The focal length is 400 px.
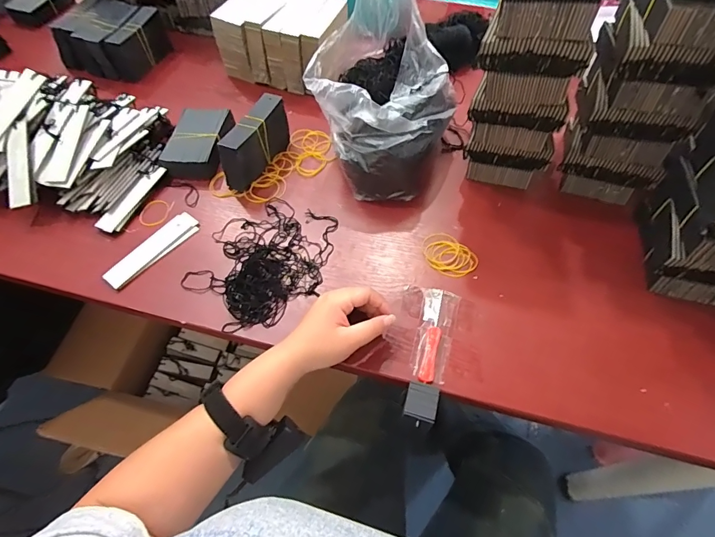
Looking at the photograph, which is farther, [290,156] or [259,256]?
[290,156]

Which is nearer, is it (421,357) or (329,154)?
(421,357)

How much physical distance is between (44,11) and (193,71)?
1.311 feet

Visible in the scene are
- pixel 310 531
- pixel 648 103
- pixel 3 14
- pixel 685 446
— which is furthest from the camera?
pixel 3 14

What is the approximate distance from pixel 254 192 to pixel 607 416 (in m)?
0.526

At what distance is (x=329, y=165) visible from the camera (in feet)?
2.041

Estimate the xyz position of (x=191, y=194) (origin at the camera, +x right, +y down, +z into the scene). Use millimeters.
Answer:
(-248, -111, 592)

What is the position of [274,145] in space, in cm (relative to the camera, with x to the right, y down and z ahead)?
(-12.9, -19.1, 61.5)

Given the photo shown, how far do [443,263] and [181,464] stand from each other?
1.197ft

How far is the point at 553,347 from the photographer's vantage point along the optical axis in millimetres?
451

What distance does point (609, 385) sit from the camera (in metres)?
0.426

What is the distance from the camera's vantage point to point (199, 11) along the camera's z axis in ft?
2.585

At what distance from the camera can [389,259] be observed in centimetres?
52.0

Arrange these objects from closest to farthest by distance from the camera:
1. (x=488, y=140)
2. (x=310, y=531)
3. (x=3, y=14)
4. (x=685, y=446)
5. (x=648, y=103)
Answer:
(x=310, y=531), (x=685, y=446), (x=648, y=103), (x=488, y=140), (x=3, y=14)

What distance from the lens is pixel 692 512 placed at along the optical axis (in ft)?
3.345

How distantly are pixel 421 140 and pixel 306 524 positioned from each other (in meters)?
0.435

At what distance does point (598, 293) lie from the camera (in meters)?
0.474

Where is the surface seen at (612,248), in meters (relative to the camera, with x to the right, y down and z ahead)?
(0.328, -0.025, 0.508)

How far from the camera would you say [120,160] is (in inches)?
23.62

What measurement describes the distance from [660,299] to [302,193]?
47.9 centimetres

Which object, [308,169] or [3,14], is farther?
[3,14]

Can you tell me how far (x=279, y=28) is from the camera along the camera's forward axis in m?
0.646

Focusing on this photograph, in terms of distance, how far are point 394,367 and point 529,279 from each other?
0.674ft
